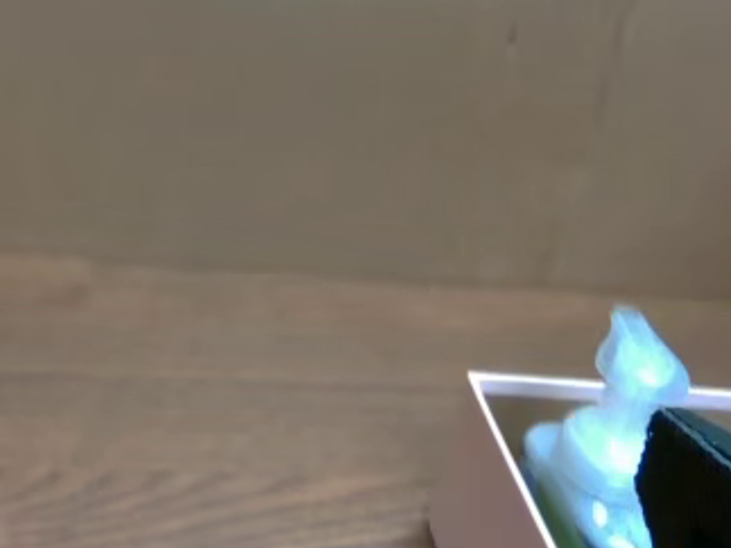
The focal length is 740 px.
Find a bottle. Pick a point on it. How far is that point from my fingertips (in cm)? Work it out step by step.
Where the fingertips would meet: at (280, 437), depth ≈ 9.5 cm
Bottle: at (585, 449), depth ≈ 31.0 cm
Forward = object depth − fingertip depth = 31.0 − 9.5 = 21.5 cm
Right of the fingertips ≈ 12.7 cm
Down from the fingertips ≈ 8.2 cm
Straight-line distance = √(forward² + right² + down²) = √(21.5² + 12.7² + 8.2²) = 26.3 cm
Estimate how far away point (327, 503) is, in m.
0.423
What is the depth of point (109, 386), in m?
0.493
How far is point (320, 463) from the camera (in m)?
0.452
